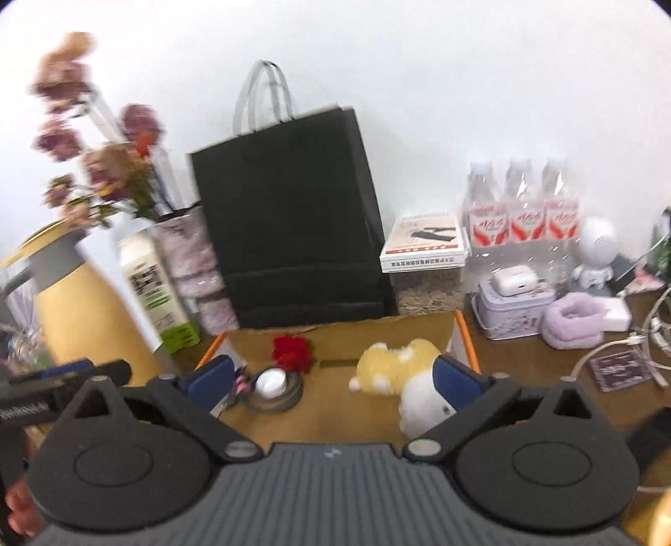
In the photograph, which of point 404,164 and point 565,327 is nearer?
point 565,327

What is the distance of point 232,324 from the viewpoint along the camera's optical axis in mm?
547

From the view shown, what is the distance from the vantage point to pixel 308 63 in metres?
0.383

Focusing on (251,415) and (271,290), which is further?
(271,290)

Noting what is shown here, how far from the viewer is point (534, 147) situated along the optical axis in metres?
0.362

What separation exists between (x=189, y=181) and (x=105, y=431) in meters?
0.510

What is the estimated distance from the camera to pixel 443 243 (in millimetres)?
344

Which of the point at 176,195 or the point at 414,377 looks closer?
the point at 414,377

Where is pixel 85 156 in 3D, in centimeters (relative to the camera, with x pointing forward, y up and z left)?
(31.5, 18.1, 36.1)

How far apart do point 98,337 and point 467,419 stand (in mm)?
382

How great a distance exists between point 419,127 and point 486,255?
20.9 centimetres

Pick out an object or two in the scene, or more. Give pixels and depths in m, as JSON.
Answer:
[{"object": "milk carton", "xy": [155, 294], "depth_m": 0.487}, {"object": "yellow-and-white plush toy", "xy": [403, 374], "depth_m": 0.321}, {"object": "cap", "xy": [271, 383], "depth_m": 0.392}, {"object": "black paper bag", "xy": [289, 219], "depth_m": 0.403}, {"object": "lilac tin", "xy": [514, 307], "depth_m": 0.356}, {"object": "orange-edged cardboard box", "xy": [461, 332], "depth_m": 0.322}]

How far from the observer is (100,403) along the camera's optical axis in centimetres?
6.5

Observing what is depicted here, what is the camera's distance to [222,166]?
0.391m

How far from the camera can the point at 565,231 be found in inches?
14.37

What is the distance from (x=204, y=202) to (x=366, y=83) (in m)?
0.293

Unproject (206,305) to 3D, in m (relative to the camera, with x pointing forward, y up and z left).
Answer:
(0.524, -0.041, 0.230)

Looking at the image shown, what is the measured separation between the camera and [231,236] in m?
0.439
